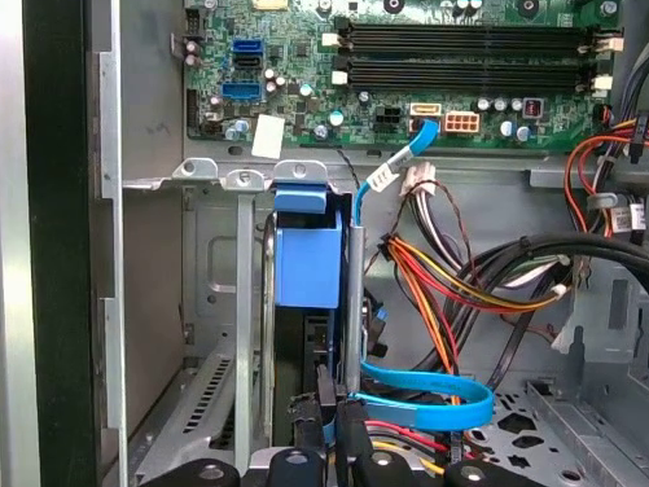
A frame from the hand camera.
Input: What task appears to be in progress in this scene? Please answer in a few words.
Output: Computer disassembly or assembly
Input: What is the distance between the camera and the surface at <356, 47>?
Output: 28.8 centimetres
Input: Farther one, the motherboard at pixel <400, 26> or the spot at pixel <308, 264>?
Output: the motherboard
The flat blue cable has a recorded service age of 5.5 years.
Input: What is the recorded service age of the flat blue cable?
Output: The recorded service age of the flat blue cable is 5.5 years.
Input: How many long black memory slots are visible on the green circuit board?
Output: There are two long black memory slots on the green circuit board.
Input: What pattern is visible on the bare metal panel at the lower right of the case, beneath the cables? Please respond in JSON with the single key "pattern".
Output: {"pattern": "cut-out holes"}
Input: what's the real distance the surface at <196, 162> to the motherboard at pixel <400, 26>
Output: 17.9 centimetres
